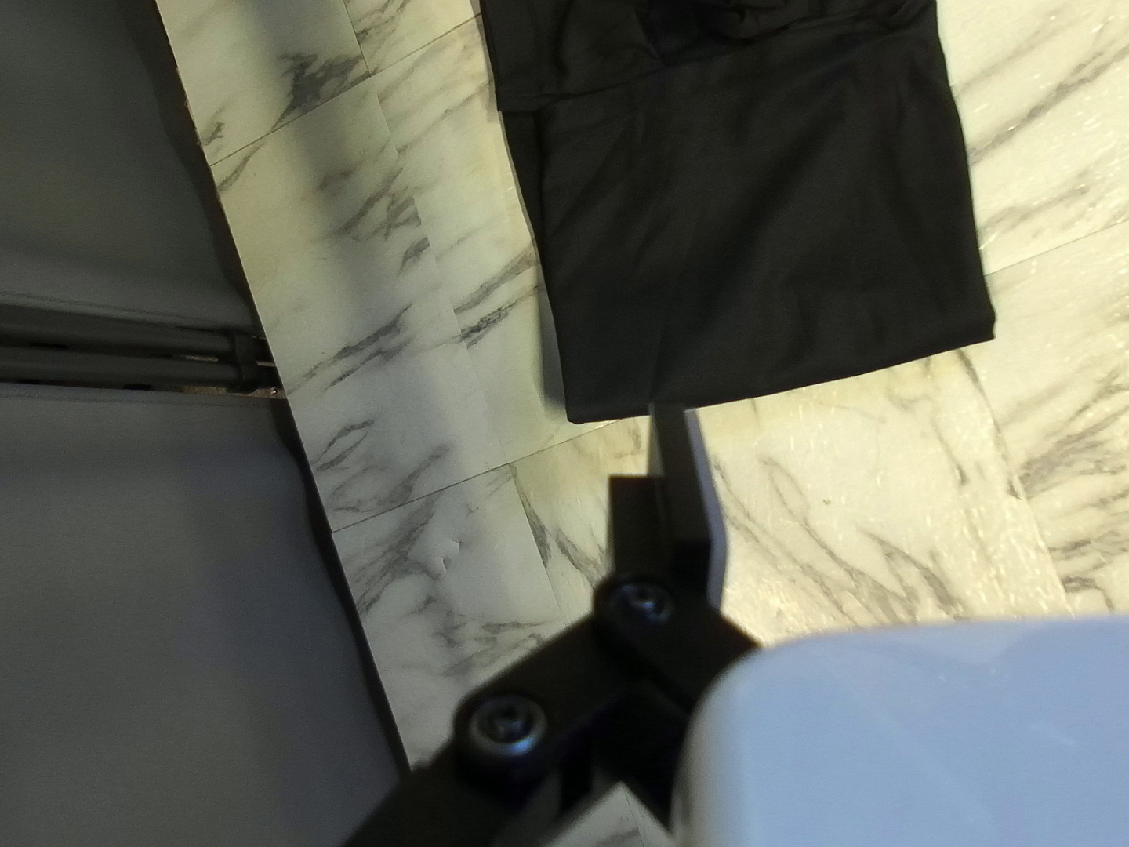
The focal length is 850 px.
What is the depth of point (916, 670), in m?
0.073
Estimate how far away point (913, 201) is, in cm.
50.8
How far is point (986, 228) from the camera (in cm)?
51.2
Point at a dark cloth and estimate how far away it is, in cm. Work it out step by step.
Location: (734, 128)
Opposite edges: (528, 213), (963, 139)
Span in pixels = √((963 - 528)² + (213 - 139)²) = 441 px
Actual span ≈ 27.7 cm
Distance = focal length · actual span / span in pixels = 850 · 27.7 / 441 = 53.4 cm
